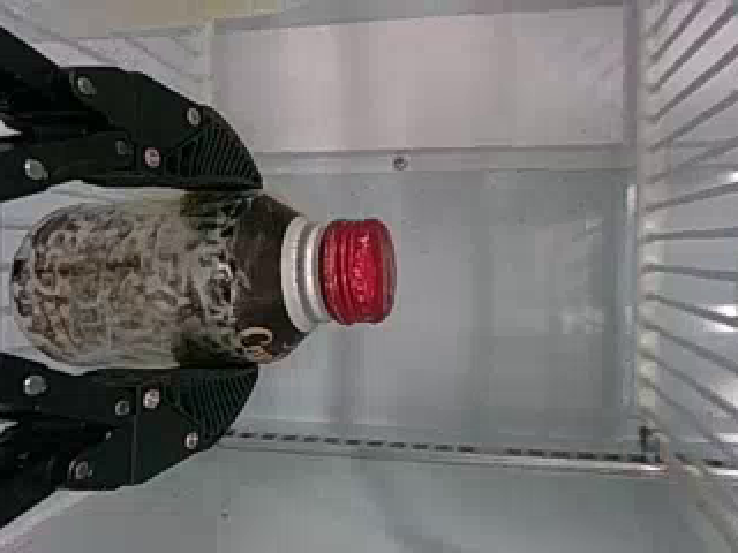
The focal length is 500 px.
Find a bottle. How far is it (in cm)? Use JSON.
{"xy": [194, 282], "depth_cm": 16.1}
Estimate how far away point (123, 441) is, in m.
0.119
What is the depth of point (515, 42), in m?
0.312
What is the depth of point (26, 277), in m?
0.175
